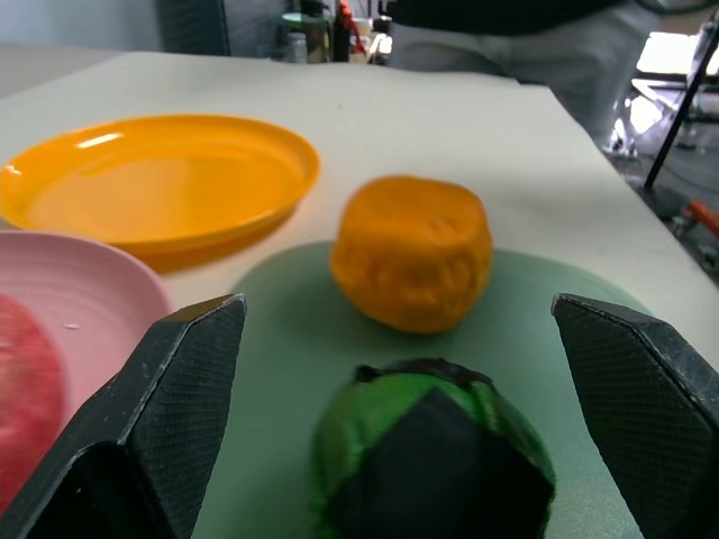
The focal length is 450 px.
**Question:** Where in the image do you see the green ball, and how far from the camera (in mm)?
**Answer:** (431, 449), 95 millimeters

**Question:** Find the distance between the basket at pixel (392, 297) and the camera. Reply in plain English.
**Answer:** I can't find the basket in this picture.

